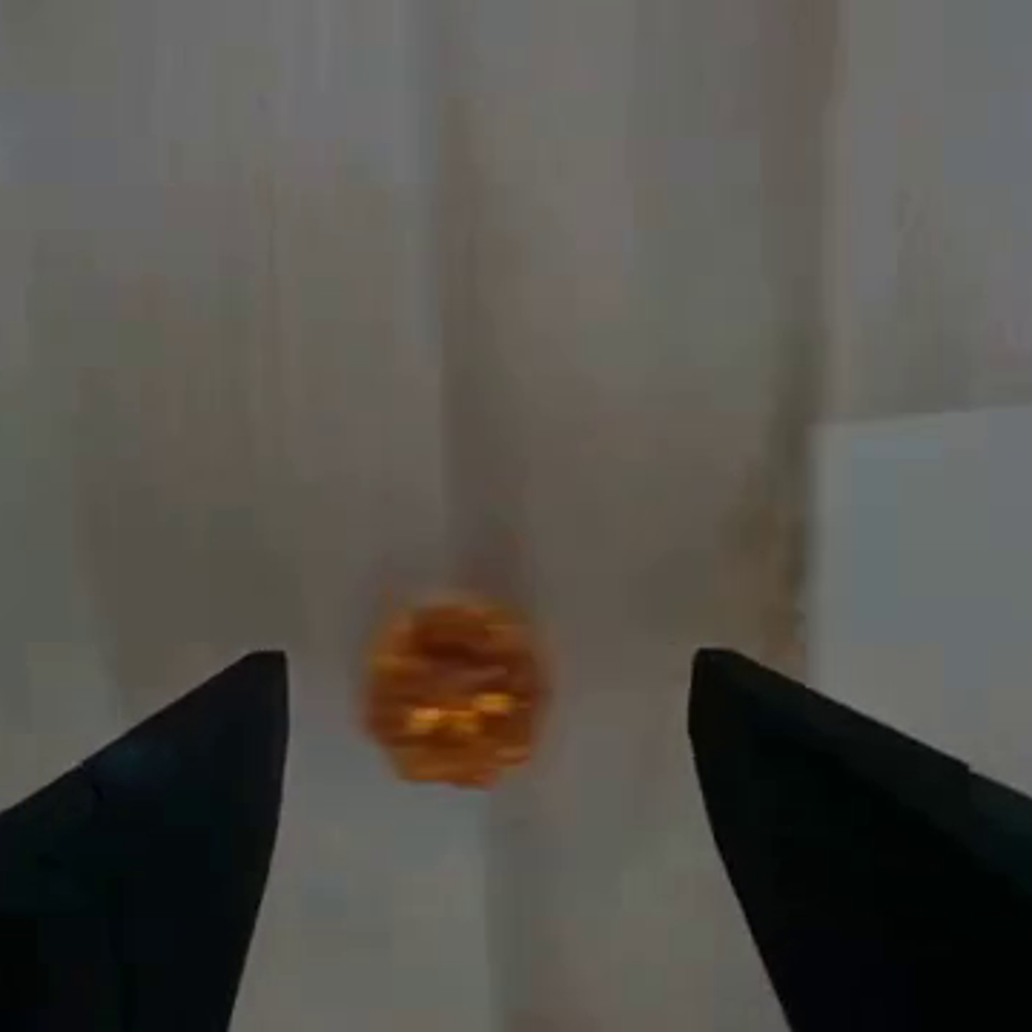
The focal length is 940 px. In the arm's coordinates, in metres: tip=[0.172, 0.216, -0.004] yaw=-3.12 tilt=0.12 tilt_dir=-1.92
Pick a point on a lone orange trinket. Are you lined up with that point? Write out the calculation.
Lone orange trinket: pixel (454, 689)
Spot straight below the gripper: (488, 662)
Gap right in the image ≈ -0.004 m
Gap up in the image ≈ -0.004 m
Image right, in the arm's axes = (cos(yaw), sin(yaw)) = (cos(-3.12), sin(-3.12)) = (-1.000, -0.022)
Image up, in the arm's axes = (-sin(yaw), cos(yaw)) = (0.022, -1.000)
Move = gap right × image right + gap up × image up = -0.004 × (-1.000, -0.022) + (-0.004) × (0.022, -1.000) = (0.004, 0.004) m
New position = tip + move = (0.172, 0.216) + (0.004, 0.004) = (0.176, 0.220) m
Length of the move = √(0.004² + 0.004²) = 0.006 m
Lined up (within 0.02 m)? 0.006 < 0.02, so yes
